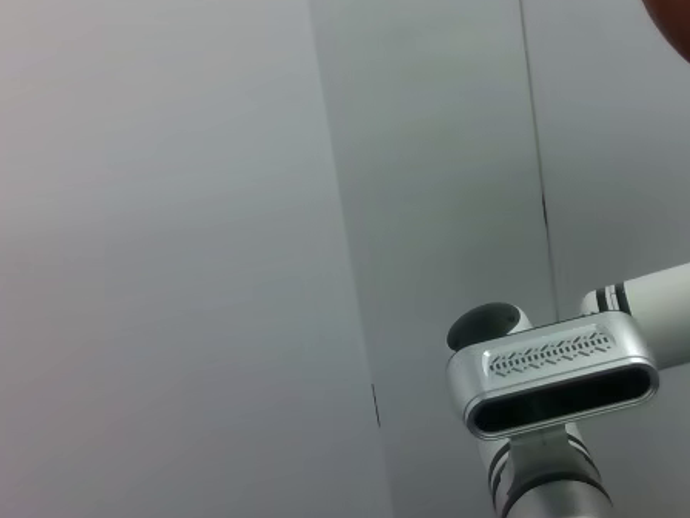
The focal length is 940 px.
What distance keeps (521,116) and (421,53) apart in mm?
185

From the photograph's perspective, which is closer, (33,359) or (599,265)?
(33,359)

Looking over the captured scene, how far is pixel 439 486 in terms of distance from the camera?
1.536m

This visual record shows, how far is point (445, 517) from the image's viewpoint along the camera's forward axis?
5.075ft

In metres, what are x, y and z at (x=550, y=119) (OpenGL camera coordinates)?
(0.320, 0.217, -1.443)

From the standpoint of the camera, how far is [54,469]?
842 mm

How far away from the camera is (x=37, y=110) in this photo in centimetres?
79.3

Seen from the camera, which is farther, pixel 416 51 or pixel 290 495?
pixel 416 51

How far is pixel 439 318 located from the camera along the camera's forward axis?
148.5 centimetres

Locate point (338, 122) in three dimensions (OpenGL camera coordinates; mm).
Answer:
(-11, 207, -1415)

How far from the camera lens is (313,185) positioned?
33.56 inches

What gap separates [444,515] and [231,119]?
3.074 feet

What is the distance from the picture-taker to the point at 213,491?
2.882 ft

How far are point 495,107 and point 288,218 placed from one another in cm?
67.4

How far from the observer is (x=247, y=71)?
0.822 m

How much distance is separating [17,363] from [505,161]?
2.812ft

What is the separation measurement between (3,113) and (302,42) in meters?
0.255

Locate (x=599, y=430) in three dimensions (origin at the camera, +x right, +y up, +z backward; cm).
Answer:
(40.7, -27.4, -149.5)

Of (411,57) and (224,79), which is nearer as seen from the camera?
(224,79)

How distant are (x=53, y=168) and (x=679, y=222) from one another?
1.048 meters

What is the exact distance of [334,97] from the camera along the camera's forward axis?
1.408 m
